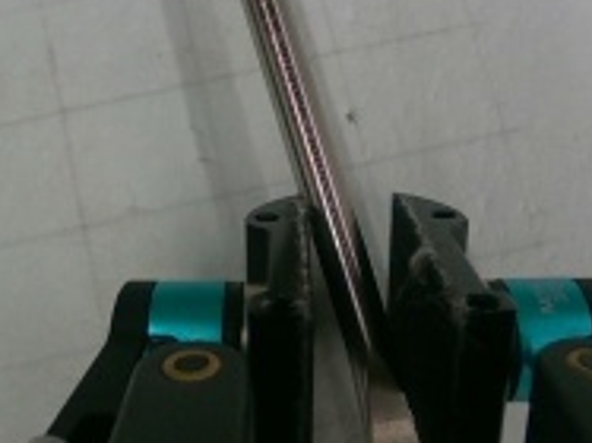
**Question:** Is the gap between the camera and the point at (x=479, y=251) smaller than 9 centimeters? Yes or no?
**Answer:** No.

**Question:** Say how far the point at (x=587, y=166) is from the point at (x=451, y=425).
**Answer:** About 5.9 centimeters.

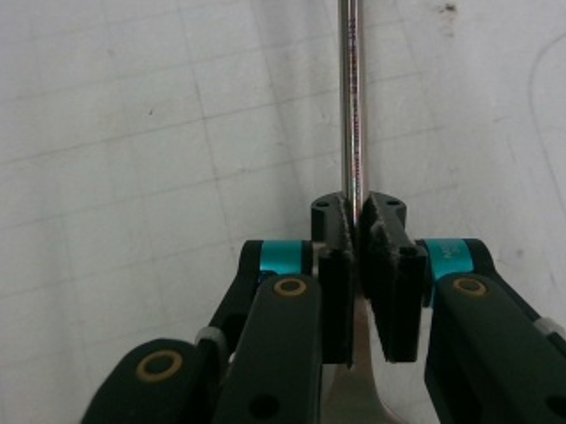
**Question:** Is the gap between the camera and the point at (x=108, y=149) smaller than 30 centimeters? Yes or no?
**Answer:** Yes.

**Question:** Say how far the point at (x=388, y=407) is from the thin metal shaft near (x=352, y=106).
**Answer:** About 8.5 centimeters.

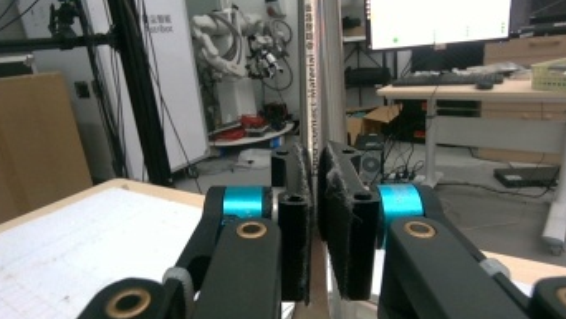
**Question:** Is the gap between the camera and the point at (x=158, y=0) smaller than 500 centimeters? Yes or no?
**Answer:** Yes.

**Question:** Say how far the point at (x=398, y=119) is from the point at (x=158, y=0).
**Answer:** About 192.9 centimeters.

